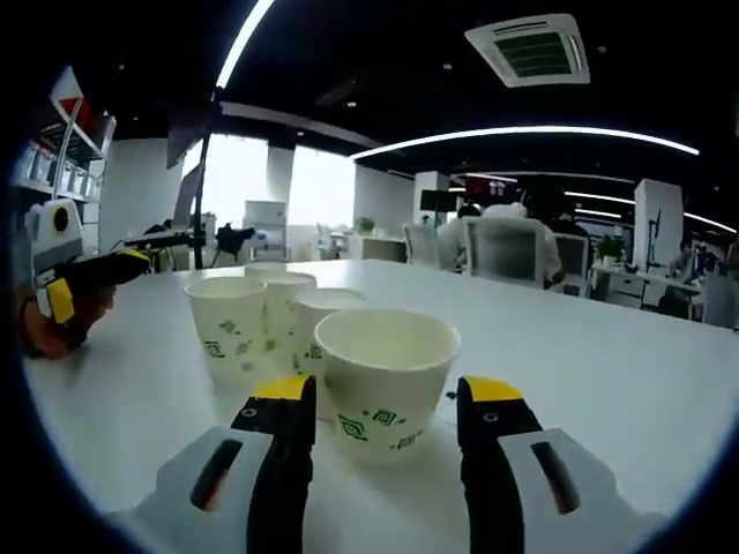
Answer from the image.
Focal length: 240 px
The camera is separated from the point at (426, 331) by 0.131 meters.
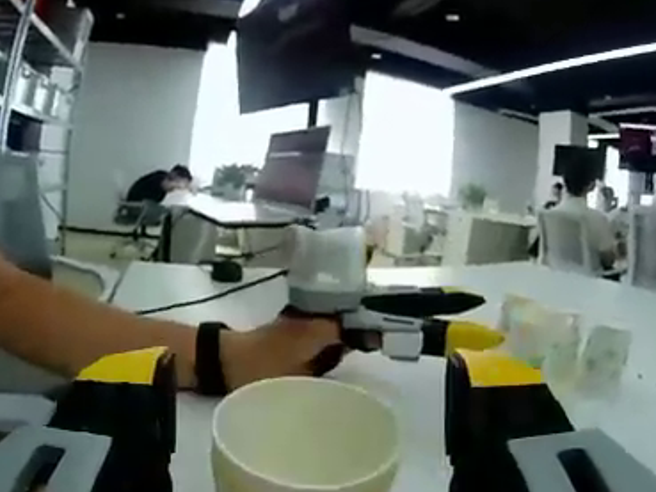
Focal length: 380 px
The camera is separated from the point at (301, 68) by 0.907 meters.
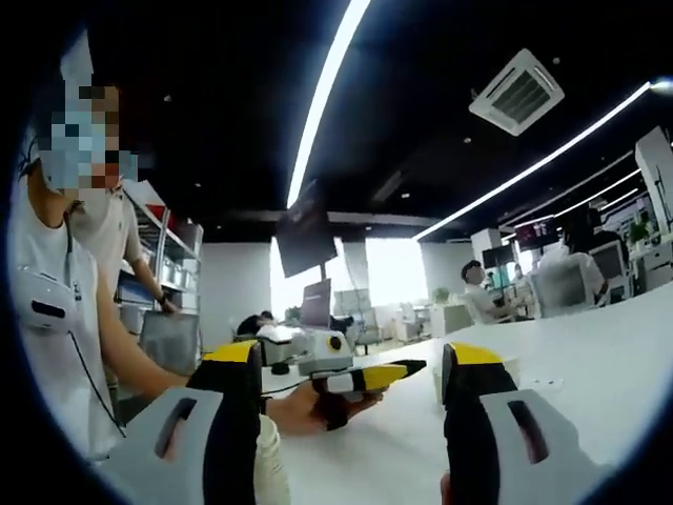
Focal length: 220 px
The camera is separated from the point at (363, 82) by 1.793 meters.
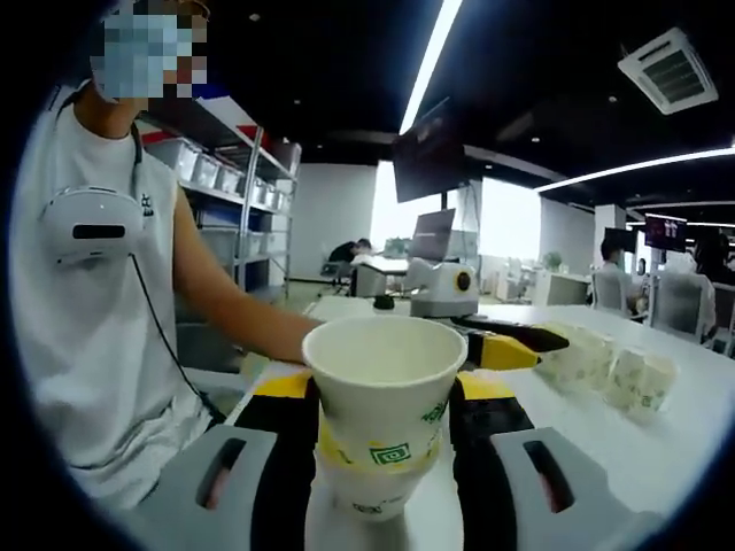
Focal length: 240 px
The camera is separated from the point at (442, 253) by 0.926 meters.
